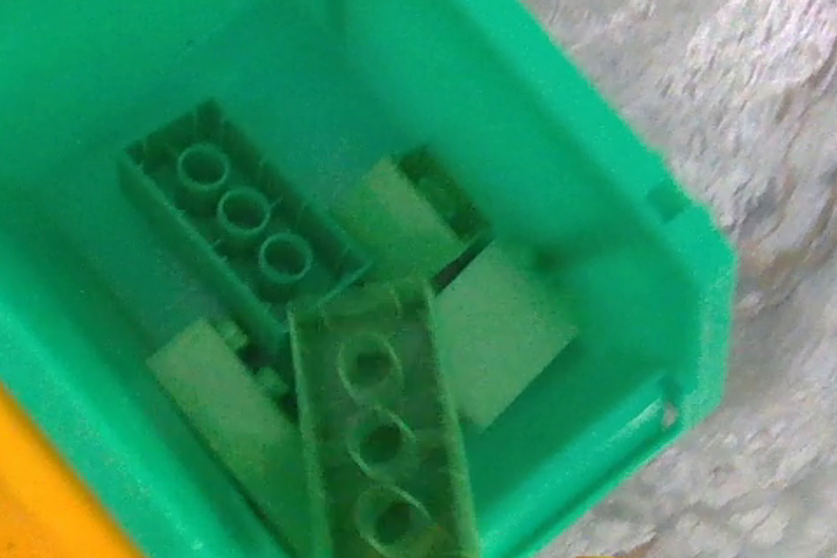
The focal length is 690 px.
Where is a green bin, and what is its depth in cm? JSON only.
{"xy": [44, 42], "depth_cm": 14.9}
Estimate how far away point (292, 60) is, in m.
0.201
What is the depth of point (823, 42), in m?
0.205
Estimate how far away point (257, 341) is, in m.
0.174
